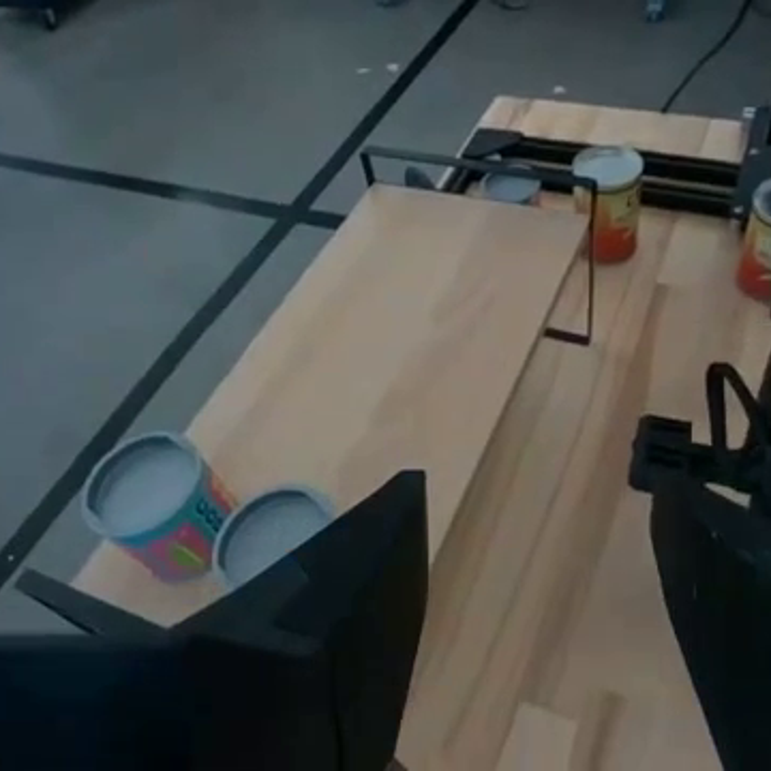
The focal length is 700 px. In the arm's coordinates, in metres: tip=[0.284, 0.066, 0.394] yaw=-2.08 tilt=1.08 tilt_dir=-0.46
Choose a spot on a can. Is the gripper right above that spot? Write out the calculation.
Can: at (155, 502)
Where the gripper would land: below the image
Offset right in the image: about -0.211 m
Offset up in the image: about 0.141 m
Image right, in the arm's axes = (cos(yaw), sin(yaw)) = (cos(-2.08), sin(-2.08)) = (-0.487, -0.873)
Image up, in the arm's axes = (-sin(yaw), cos(yaw)) = (0.873, -0.487)
Move = offset right * image right + offset up * image up = -0.211 * (-0.487, -0.873) + 0.141 * (0.873, -0.487) = (0.226, 0.116) m
New position = tip + move = (0.284, 0.066) + (0.226, 0.116) = (0.510, 0.182) m
Distance to move = sqrt(0.226^2 + 0.116^2) = 0.254 m
Lined up (within 0.02 m)? 0.254 >= 0.02, so no
